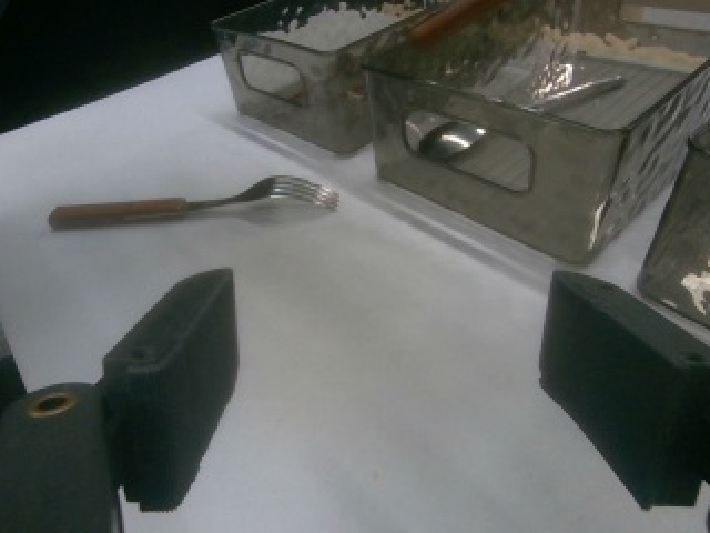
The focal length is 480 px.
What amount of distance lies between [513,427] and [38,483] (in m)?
0.173

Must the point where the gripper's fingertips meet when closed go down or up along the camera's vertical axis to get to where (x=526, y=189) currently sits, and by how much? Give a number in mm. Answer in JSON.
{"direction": "up", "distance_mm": 44}

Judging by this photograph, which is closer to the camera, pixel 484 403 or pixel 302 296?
pixel 484 403

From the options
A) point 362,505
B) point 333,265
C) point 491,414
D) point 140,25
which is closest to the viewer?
point 362,505

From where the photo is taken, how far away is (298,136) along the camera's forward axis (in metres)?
0.383

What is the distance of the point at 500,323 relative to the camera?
0.228m

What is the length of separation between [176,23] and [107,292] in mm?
983

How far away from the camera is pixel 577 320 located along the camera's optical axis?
0.077m

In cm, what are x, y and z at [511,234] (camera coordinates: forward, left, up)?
(26.4, -8.5, 1.8)

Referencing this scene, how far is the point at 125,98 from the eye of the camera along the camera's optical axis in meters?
0.492

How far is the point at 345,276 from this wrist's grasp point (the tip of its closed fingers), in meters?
0.151

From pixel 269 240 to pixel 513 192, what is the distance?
5.60 inches

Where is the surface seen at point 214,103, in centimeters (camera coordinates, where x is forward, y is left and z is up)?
(45.8, 13.5, 15.6)

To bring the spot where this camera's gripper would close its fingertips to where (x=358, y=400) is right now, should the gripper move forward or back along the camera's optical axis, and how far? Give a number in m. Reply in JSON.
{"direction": "forward", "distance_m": 0.093}

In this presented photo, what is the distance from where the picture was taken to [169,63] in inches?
42.80

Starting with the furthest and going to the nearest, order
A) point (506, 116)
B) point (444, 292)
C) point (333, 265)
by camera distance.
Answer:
point (333, 265) → point (444, 292) → point (506, 116)

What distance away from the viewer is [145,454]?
0.227 feet

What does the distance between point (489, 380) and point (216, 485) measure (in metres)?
0.118

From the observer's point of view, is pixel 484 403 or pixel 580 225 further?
pixel 580 225

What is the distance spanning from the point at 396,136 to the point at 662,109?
13.5 centimetres

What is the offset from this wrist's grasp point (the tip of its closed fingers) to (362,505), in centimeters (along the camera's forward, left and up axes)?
(6.1, 0.4, -8.0)

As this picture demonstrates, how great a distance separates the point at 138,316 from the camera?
0.259 meters

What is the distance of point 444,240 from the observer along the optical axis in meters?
0.275

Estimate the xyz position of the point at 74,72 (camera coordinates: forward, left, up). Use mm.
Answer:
(1008, 598, 414)

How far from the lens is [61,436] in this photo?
2.31 inches

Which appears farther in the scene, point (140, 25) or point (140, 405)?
point (140, 25)

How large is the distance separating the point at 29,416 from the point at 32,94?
3.919 ft
